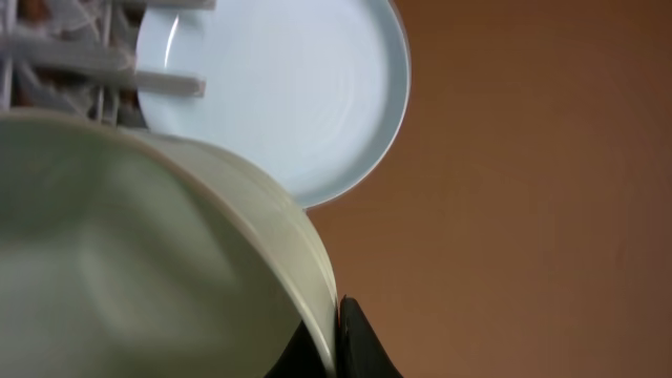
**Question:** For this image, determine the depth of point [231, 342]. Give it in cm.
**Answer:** 12.6

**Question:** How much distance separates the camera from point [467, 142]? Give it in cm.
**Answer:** 50.8

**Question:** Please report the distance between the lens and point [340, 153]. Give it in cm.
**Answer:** 24.9

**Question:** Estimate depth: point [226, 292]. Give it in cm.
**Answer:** 12.4

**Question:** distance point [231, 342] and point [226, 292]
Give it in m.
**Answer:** 0.019

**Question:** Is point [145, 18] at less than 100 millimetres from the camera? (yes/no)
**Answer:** no

